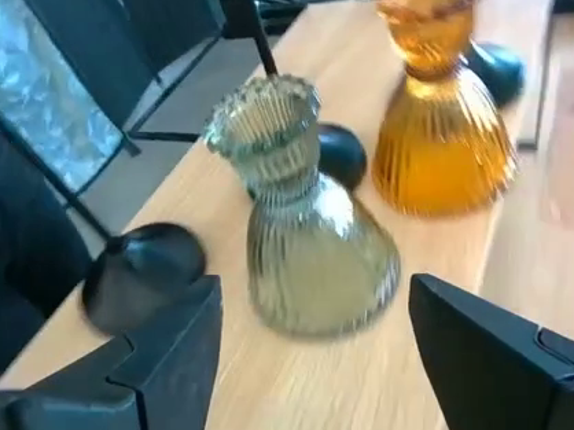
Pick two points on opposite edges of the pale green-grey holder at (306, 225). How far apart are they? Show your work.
Actual span ≈ 10.2 cm
Opposite edges: (264, 77), (342, 335)
Span in pixels = √((342 - 264)² + (335 - 77)²) = 270 px
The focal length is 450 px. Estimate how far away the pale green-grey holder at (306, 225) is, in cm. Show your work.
Depth = focal length × actual span / span in pixels = 450 × 10.2 / 270 = 17.0 cm
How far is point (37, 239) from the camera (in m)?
0.649
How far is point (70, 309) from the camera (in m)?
0.230
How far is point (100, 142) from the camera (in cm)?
232.1
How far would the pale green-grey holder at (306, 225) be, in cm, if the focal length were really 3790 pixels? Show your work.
Depth = focal length × actual span / span in pixels = 3790 × 10.2 / 270 = 143.2 cm
